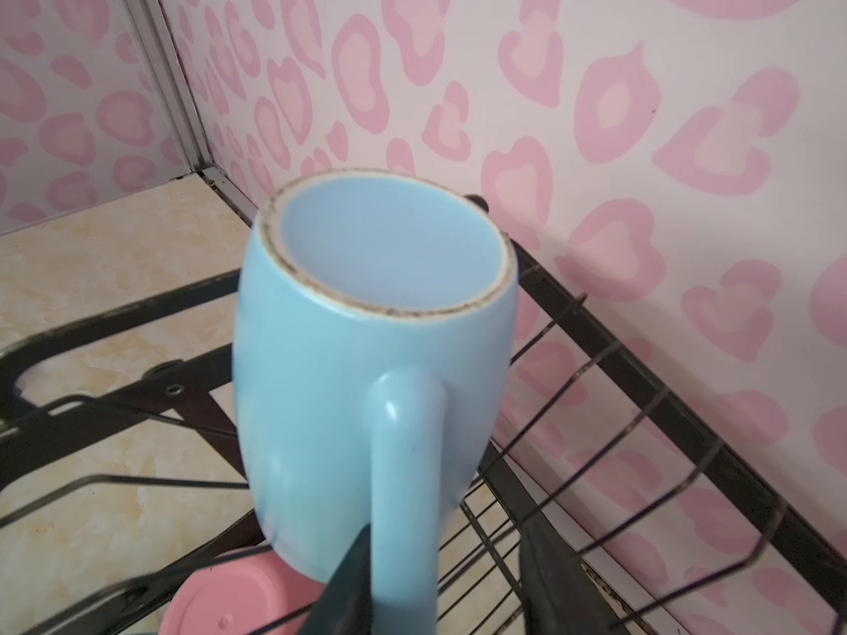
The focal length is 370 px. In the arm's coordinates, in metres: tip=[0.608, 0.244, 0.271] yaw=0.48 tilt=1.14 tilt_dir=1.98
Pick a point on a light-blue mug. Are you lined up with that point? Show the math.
Light-blue mug: pixel (374, 344)
Where the gripper would land if lowered vertically: (443, 546)
Error right in the image ≈ -0.019 m
Error up in the image ≈ 0.021 m
Image right, in the arm's axes = (cos(yaw), sin(yaw)) = (cos(0.48), sin(0.48)) = (0.887, 0.462)
Image up, in the arm's axes = (-sin(yaw), cos(yaw)) = (-0.462, 0.887)
Move = error right × image right + error up × image up = -0.019 × (0.887, 0.462) + 0.021 × (-0.462, 0.887) = (-0.027, 0.010) m
Target = tip + move = (0.608, 0.244) + (-0.027, 0.010) = (0.581, 0.254) m
Length of the move = √((-0.027)² + 0.010²) = 0.029 m
Lined up (within 0.02 m)? 0.029 ≥ 0.02, so no
